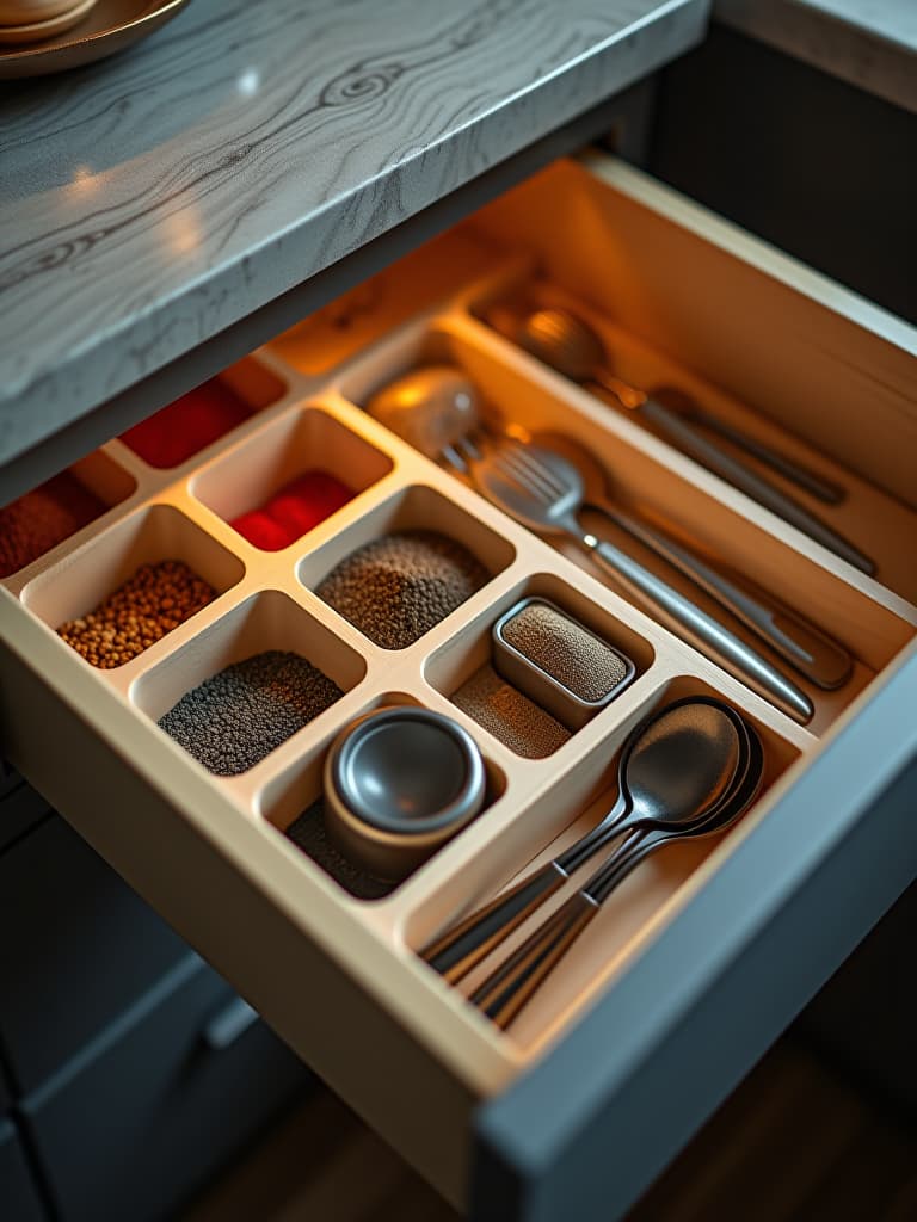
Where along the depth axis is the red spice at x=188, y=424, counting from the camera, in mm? 862 mm.
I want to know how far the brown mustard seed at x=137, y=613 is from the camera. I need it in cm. 80.0 cm.
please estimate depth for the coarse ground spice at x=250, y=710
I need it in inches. 30.7 in.
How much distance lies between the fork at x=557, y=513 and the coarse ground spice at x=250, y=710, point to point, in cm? 16.0 cm.
